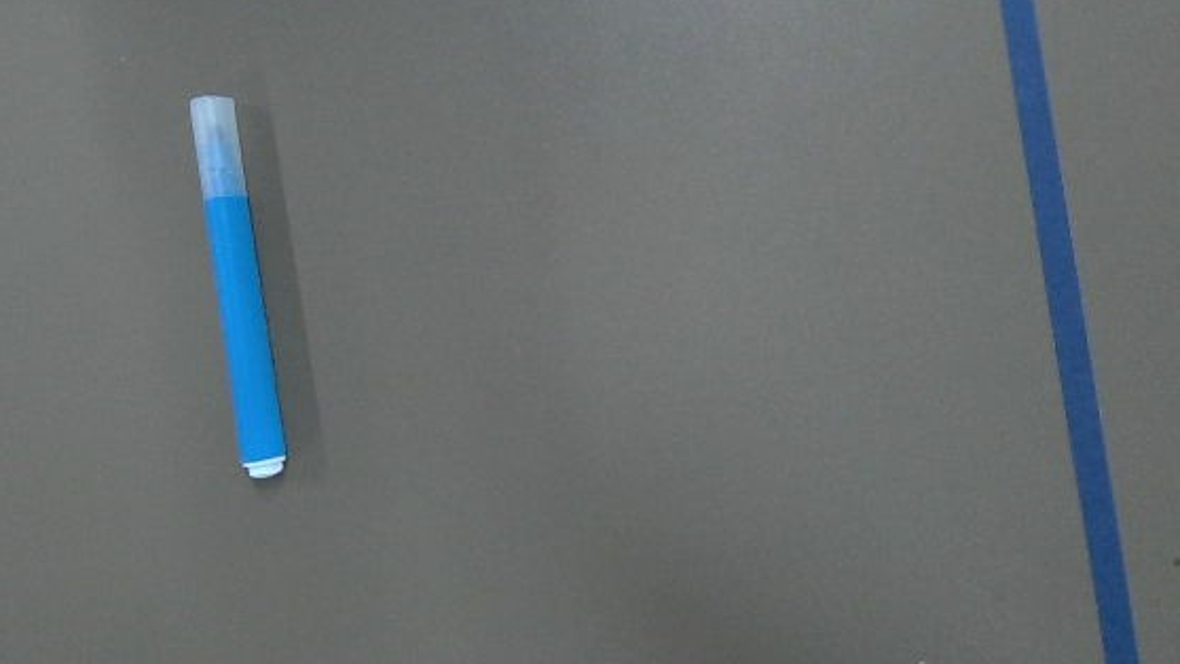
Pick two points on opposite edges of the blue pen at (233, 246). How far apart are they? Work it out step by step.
True span: about 13.4 cm
Edges: (212, 96), (267, 477)
Span in the image = sqrt((267 - 212)^2 + (477 - 96)^2) = 385 px
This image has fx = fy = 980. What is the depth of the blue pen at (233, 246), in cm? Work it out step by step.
Depth = focal length * true span / span in the image = 980 * 13.4 / 385 = 34.1 cm
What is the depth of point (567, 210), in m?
0.33
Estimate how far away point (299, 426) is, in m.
0.35
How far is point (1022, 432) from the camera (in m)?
0.31
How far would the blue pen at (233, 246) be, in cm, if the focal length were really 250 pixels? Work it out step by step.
Depth = focal length * true span / span in the image = 250 * 13.4 / 385 = 8.7 cm
